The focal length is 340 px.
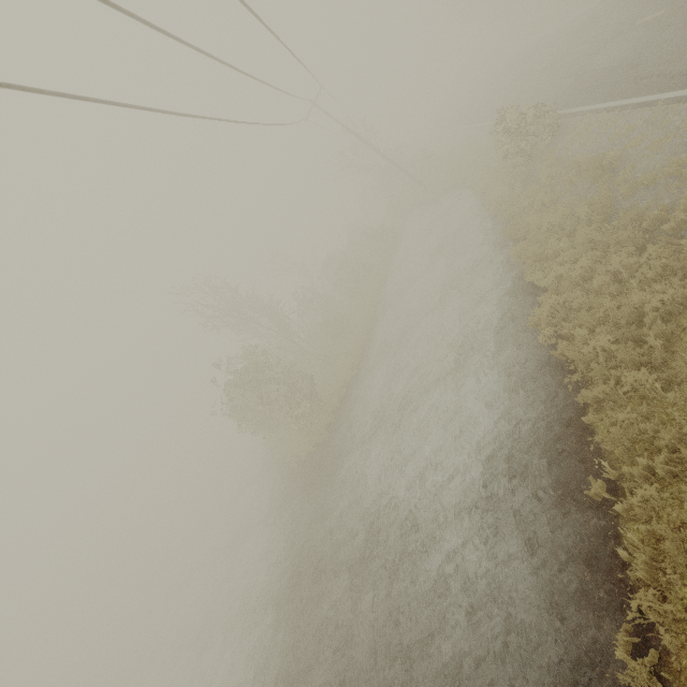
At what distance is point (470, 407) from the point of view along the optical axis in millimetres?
10766

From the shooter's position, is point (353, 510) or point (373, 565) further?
point (353, 510)

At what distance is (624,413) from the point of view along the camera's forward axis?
261 inches

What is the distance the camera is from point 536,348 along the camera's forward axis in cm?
966

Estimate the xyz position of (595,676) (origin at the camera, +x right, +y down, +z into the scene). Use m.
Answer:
(3.70, 4.90, 5.05)

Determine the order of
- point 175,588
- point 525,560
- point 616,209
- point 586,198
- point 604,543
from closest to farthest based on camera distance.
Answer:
1. point 604,543
2. point 525,560
3. point 616,209
4. point 586,198
5. point 175,588

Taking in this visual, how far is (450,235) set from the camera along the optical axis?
20.7m

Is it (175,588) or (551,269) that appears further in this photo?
(175,588)

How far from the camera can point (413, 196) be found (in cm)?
3300

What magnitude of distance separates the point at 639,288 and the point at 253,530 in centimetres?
2200

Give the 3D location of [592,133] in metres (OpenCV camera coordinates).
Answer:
(9.37, -7.91, 12.95)

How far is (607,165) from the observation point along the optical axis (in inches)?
418

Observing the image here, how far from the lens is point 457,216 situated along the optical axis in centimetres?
2141

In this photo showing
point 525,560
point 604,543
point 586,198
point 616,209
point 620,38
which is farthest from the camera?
point 620,38

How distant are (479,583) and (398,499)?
3.94m

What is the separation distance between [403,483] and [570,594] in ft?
19.3

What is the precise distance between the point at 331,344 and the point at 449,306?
13.7 meters

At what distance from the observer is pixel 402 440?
1292cm

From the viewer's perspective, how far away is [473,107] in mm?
32812

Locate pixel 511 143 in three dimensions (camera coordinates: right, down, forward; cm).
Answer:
(748, -891, 1529)

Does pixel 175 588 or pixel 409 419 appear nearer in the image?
pixel 409 419
